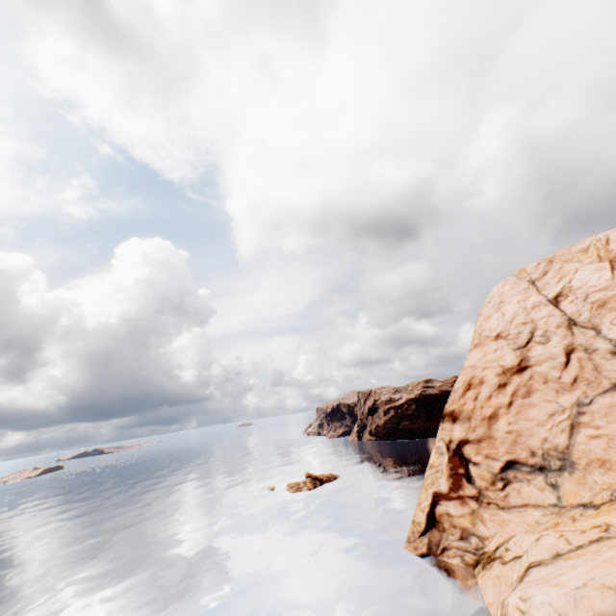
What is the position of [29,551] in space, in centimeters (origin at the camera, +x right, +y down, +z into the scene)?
(-4065, 3560, 4494)

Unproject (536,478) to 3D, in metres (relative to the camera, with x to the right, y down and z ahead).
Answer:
(21.99, 16.43, 29.62)

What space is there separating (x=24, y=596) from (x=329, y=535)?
3234cm

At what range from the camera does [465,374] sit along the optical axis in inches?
1583

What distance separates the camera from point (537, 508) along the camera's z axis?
28.0m

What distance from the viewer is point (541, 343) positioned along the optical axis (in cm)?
3412

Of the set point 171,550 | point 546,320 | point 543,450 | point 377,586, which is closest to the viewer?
point 377,586

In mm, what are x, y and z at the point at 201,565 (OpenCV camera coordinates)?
(-11298, 27351, 32719)

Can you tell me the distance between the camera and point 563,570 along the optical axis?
51.6ft

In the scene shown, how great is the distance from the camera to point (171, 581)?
30.4 meters

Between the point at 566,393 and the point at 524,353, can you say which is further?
the point at 524,353

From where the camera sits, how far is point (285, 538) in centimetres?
3606

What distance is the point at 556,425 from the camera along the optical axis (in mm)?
29328

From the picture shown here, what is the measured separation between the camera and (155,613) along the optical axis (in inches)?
1011

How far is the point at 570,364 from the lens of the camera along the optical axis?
3077 centimetres

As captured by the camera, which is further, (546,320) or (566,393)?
(546,320)

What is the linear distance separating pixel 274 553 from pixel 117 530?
3149cm

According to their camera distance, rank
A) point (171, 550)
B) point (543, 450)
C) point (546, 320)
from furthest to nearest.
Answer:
point (171, 550) → point (546, 320) → point (543, 450)

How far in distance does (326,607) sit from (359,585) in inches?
136

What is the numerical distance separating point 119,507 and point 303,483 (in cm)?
3850

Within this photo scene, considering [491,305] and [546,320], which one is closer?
[546,320]

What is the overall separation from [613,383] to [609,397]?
1.38m

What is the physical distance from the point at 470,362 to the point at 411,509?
20137mm
